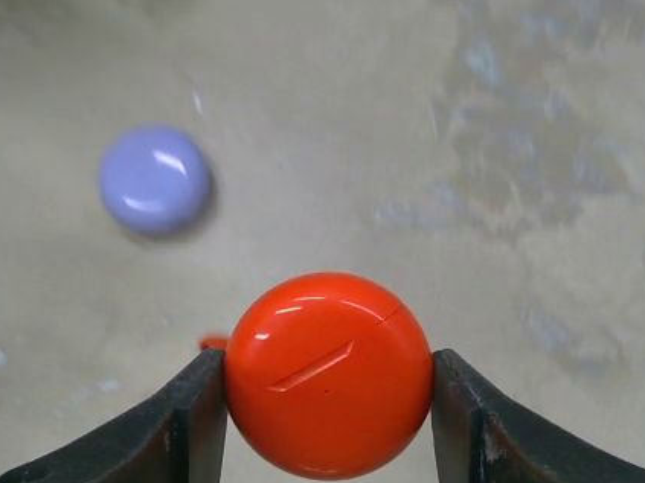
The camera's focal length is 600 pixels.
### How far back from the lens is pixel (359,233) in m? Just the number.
0.274

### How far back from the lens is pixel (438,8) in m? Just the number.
0.307

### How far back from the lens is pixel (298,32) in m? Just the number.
0.309

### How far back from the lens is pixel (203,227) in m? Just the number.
0.281

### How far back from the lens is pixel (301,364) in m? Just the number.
0.129

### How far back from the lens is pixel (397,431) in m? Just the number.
0.130

